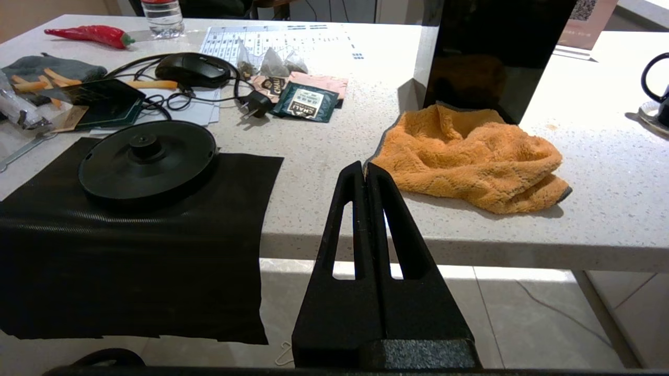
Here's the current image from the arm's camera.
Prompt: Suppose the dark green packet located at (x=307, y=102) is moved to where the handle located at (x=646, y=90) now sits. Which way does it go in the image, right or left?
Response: right

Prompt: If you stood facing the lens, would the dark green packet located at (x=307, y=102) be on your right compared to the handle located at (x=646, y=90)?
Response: yes

